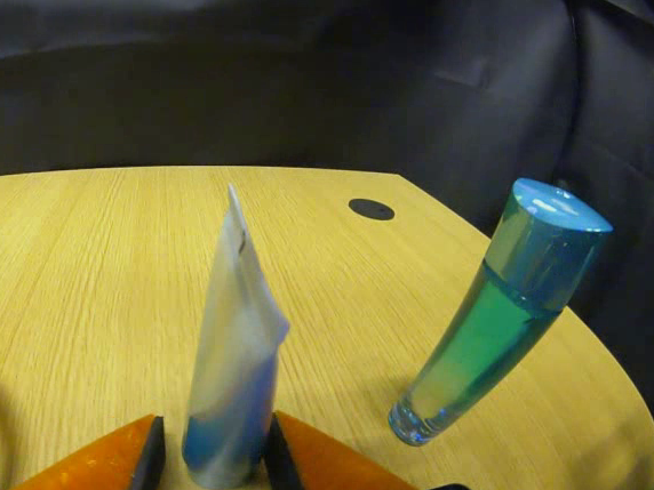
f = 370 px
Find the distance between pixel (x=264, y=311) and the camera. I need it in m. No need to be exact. 0.09 m
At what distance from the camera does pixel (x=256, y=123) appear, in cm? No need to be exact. 44 cm
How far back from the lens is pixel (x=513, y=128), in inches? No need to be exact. 24 in
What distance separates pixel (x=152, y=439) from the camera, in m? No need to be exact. 0.10 m
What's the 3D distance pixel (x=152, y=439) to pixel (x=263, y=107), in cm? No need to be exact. 43 cm
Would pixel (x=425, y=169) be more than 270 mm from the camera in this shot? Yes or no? yes
